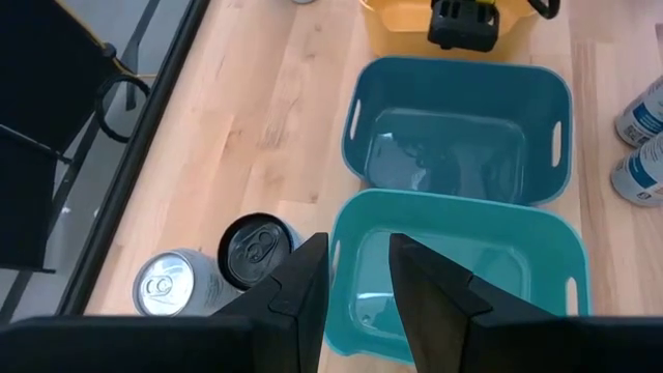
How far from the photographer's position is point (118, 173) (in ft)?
1.459

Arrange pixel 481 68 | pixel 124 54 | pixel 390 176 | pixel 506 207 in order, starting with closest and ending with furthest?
pixel 506 207 < pixel 481 68 < pixel 390 176 < pixel 124 54

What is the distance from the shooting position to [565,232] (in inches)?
10.82

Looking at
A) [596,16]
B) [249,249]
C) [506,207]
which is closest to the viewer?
[249,249]

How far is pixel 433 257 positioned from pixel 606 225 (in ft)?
1.186

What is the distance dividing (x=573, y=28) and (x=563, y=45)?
1.21 inches

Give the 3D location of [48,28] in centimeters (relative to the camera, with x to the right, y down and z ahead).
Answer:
(-111.3, -62.8, 129.3)

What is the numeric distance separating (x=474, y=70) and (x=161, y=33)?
78.77 inches

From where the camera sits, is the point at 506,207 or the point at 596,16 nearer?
the point at 506,207

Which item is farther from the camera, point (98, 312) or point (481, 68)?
point (98, 312)

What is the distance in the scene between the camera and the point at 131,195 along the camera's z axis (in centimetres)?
44.7

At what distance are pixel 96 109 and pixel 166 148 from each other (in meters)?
1.246

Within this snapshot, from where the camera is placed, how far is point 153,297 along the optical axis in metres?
0.265

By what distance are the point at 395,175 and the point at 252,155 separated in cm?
18.6

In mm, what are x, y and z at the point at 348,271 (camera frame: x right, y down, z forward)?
(15, 86, 353)

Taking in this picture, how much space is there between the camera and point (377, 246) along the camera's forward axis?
368 mm

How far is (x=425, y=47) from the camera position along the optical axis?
1.226ft

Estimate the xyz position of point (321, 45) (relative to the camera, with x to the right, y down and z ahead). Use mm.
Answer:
(-18, -210, 486)

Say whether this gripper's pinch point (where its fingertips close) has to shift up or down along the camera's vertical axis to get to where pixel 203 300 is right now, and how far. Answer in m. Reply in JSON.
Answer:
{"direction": "down", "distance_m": 0.071}

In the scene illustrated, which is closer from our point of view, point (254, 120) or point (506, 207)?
point (506, 207)

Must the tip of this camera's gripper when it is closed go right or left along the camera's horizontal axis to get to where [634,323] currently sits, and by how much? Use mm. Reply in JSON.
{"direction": "right", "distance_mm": 21}

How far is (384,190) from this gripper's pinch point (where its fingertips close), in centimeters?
20.1

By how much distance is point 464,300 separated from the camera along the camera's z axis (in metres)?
0.062

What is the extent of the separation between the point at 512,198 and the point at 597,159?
0.345 feet

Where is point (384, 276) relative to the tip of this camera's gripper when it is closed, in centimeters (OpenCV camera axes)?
(4.4, 7.2, 24.7)

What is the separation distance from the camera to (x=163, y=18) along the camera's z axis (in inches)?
74.37

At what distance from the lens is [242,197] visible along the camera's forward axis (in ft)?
1.373
